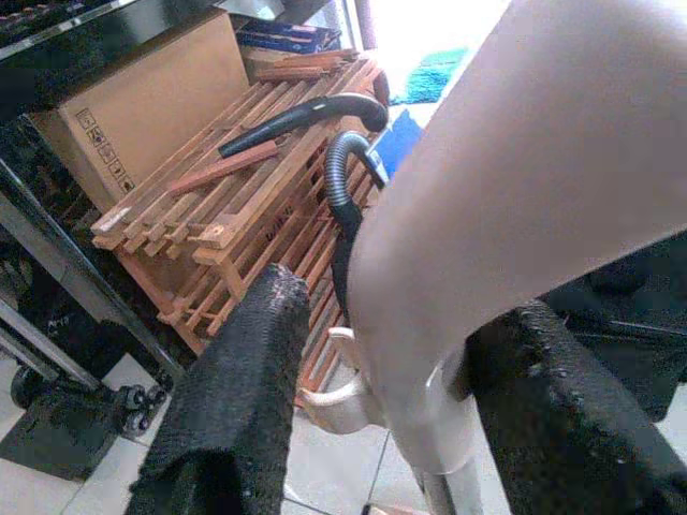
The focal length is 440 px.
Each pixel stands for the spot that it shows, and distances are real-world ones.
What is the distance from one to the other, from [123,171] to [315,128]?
0.314 meters

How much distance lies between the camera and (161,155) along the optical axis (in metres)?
0.765

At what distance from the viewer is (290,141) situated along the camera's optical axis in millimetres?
672

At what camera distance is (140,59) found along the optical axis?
27.67 inches

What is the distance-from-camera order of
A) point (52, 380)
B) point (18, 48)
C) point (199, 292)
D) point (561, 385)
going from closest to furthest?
point (561, 385) < point (18, 48) < point (199, 292) < point (52, 380)

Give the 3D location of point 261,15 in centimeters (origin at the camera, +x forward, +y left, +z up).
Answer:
(113.2, 21.5, 62.3)

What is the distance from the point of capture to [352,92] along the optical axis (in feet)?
2.609

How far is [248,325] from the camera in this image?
0.235ft

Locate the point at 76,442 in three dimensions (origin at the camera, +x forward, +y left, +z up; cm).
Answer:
(88.0, 53.8, -37.8)

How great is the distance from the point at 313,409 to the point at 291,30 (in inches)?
45.88

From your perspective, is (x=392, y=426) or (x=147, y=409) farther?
(x=147, y=409)

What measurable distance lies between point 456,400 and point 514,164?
0.053 m

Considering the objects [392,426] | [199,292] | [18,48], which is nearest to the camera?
[392,426]

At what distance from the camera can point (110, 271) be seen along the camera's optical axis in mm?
671

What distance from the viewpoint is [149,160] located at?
0.741 m

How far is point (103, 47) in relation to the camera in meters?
0.627

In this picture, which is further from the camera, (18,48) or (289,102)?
(289,102)

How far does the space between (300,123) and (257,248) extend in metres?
0.256

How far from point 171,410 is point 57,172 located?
667 mm

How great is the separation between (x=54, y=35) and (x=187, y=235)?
0.311 meters

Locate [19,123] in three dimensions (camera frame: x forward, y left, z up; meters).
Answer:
(0.548, 0.407, 0.165)

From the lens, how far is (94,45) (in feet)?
2.020
